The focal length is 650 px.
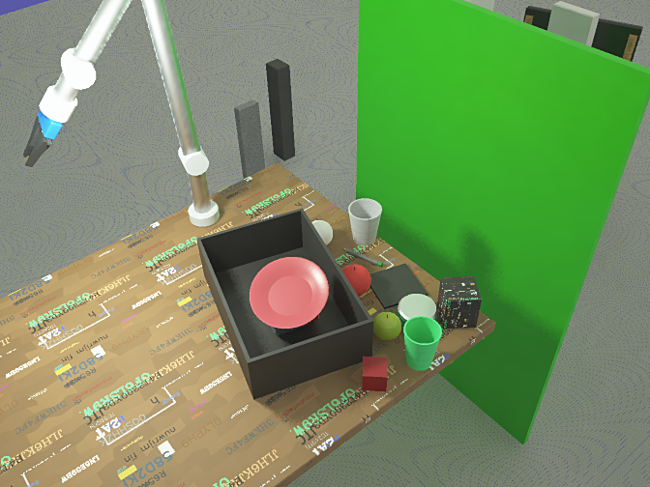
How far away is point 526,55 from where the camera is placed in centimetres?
144.5

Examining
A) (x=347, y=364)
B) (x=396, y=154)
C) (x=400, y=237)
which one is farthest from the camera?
(x=400, y=237)

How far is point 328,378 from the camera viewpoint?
4.355 ft

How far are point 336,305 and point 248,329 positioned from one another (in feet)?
0.673

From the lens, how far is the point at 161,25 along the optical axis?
131.8cm

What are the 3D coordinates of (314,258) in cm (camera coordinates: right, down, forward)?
(-2.4, 3.6, 153.6)

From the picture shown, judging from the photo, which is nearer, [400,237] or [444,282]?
[444,282]

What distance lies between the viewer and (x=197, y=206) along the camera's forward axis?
5.418 feet

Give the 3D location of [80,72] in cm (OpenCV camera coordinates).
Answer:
(-48.2, -33.7, 126.0)

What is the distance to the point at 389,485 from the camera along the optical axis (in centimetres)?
204.0

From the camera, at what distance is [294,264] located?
1.386m

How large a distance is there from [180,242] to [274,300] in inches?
15.83

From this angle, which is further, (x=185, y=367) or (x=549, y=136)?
(x=549, y=136)

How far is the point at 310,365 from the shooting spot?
129.3 centimetres

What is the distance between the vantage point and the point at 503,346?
198.2cm

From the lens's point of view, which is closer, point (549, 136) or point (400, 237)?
point (549, 136)

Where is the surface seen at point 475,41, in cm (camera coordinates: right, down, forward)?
(34.7, -46.9, 153.5)

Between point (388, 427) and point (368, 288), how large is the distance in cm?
89.2

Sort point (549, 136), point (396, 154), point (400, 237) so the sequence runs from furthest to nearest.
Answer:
1. point (400, 237)
2. point (396, 154)
3. point (549, 136)

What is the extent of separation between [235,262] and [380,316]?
391 mm

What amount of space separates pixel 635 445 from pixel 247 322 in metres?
1.430

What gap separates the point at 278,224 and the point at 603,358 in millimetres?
1463

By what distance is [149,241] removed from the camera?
1.645 meters
